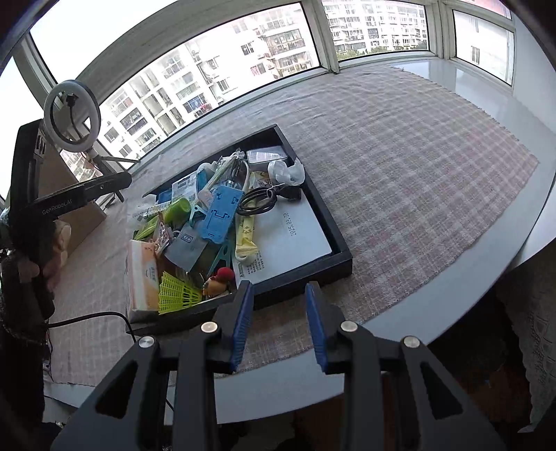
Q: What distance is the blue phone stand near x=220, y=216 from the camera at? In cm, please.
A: Roughly 25.8cm.
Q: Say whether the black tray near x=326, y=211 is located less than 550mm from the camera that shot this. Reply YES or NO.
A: YES
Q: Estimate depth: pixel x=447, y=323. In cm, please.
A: Around 17.5cm.
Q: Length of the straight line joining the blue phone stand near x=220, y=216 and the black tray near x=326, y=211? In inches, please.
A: 5.1in or so.
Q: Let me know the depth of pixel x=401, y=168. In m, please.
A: It's 0.303m away.
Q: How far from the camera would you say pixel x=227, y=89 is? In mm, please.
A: Looks like 594mm.
